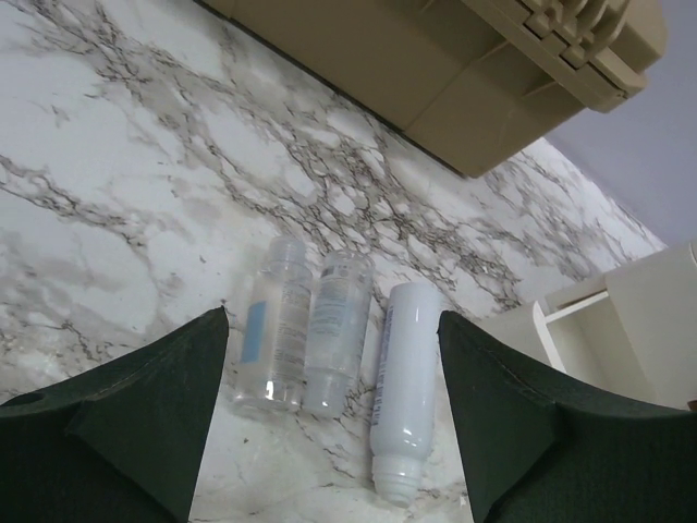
If someone slid the marble over to the whitish bottle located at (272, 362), would it travel up or down in the frame? -> down
Which side of the image would the whitish bottle move toward on its way to the marble, the left or the right? -> left
Does the whitish bottle have a width larger than 2.6cm? -> Yes.
